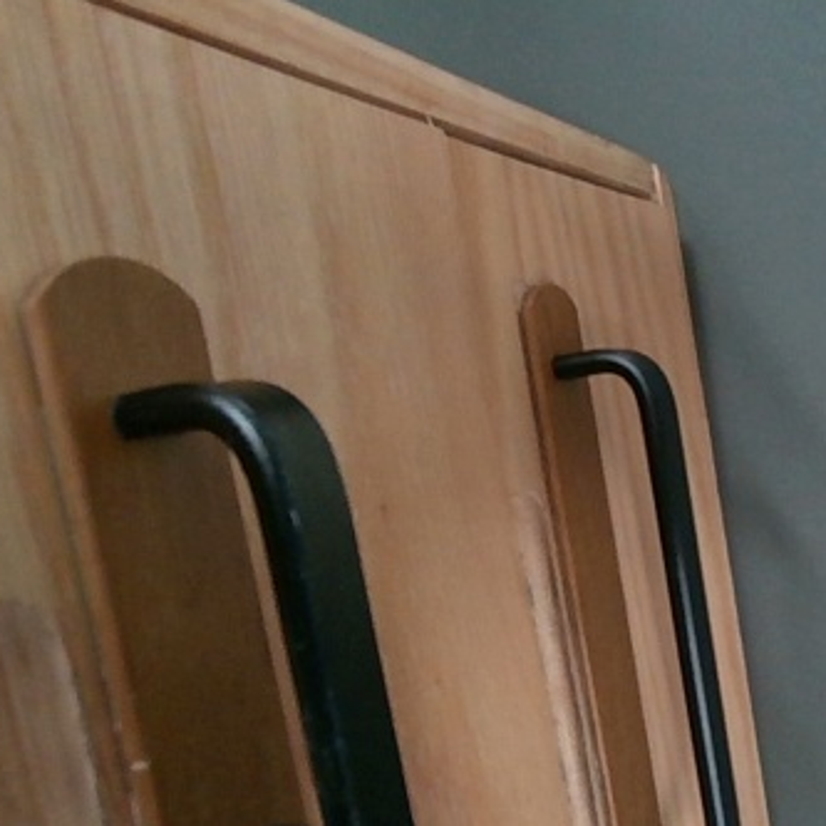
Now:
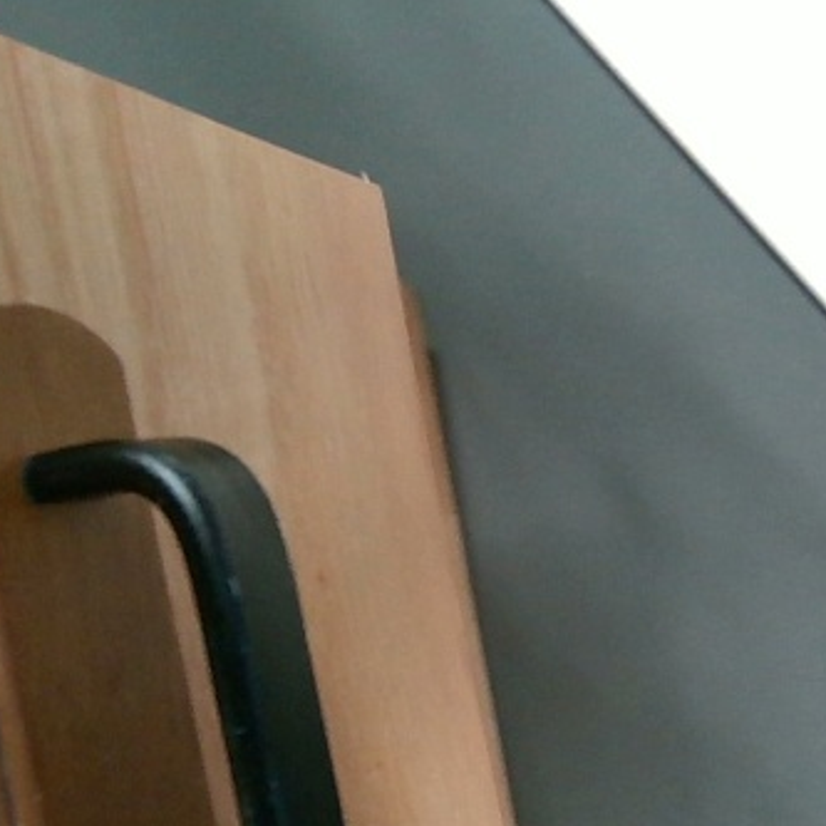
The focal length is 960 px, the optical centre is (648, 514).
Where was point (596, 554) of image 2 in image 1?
out of view
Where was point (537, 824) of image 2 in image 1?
[784, 741]
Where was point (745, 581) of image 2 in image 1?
out of view
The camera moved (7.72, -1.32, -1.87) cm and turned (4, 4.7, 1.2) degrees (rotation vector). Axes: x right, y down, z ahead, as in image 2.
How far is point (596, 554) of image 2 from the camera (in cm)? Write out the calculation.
In image 1: out of view, so can't triangulate
Estimated depth ≈ 40.2 cm
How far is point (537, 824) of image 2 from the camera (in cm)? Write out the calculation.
In image 1: (784, 741)
Lens distortion: small
Corrected for the turn = (784, 741) rotated by (-4, -4.7, -1.2) degrees = (712, 809)
Shift in x = 712 - 537 = 175 px
Pixels from centre = 712 - 648 = 64 px
Depth = (focal length * move right - pixels from centre * move ahead) / shift = (960 * 7.72 - 64 * (-1.87)) / 175 = (7411.2 - (-119.68)) / 175 = 7530.88 / 175 = 43.0 cm
